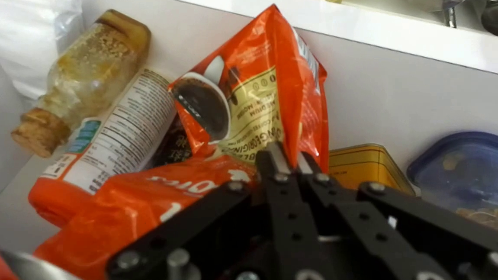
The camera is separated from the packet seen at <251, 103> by 17.1 cm.
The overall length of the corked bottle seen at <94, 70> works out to 11.7 cm.
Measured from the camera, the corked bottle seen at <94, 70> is 20.8 cm away.
